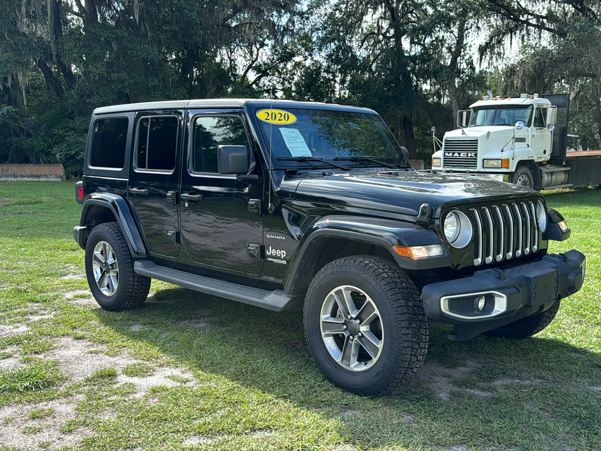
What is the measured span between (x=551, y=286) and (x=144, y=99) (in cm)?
2591

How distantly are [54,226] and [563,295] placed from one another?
1063cm

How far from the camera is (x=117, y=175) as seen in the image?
612cm

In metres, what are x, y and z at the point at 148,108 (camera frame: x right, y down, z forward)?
(-1.39, -1.08, 5.79)

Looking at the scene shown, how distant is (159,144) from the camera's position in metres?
5.65

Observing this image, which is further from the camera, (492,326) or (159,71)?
(159,71)

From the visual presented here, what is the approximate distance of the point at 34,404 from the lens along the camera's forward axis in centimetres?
392

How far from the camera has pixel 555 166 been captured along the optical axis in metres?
17.3

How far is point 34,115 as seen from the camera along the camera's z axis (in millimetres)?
31071

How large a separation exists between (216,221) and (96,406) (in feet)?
5.62

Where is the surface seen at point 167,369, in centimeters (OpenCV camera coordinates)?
(-95, 103, 447)

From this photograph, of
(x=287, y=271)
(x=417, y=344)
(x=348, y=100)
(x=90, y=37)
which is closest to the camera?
(x=417, y=344)

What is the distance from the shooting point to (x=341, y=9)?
1255 inches

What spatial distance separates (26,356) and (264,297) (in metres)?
1.92

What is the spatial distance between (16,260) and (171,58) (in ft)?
74.3

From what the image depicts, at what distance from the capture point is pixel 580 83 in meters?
31.5

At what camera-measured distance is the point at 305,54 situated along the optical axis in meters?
34.0

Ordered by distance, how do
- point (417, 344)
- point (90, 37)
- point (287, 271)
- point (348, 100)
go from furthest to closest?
point (348, 100)
point (90, 37)
point (287, 271)
point (417, 344)

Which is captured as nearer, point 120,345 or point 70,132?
point 120,345

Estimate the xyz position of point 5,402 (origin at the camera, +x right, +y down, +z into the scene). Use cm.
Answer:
(-183, 110, 396)

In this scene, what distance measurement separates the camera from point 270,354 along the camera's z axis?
4.73m

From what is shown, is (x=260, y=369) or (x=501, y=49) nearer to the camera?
(x=260, y=369)

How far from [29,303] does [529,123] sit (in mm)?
13667
